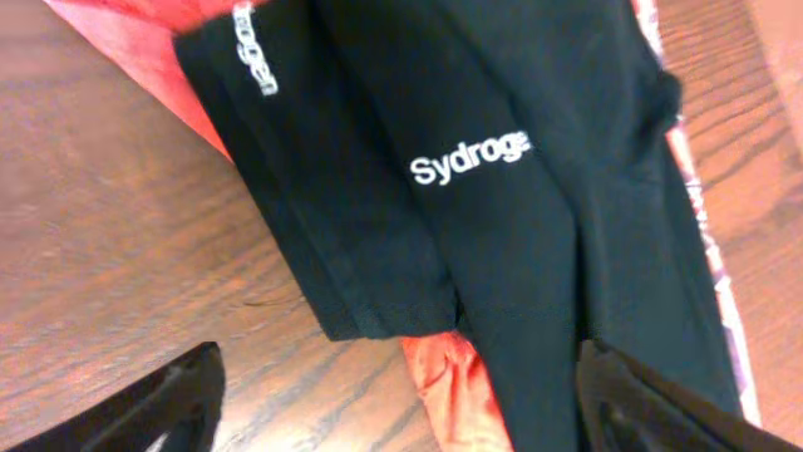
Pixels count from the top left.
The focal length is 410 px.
Query: If someone looks at this photo as it is, which side, left or right, should they search for the black T-shirt near x=527, y=214?
Result: Right
Query: If the goal is to get the black T-shirt near x=527, y=214 farther from the photo's vertical midline, should I tap its right or left side?
Result: Left
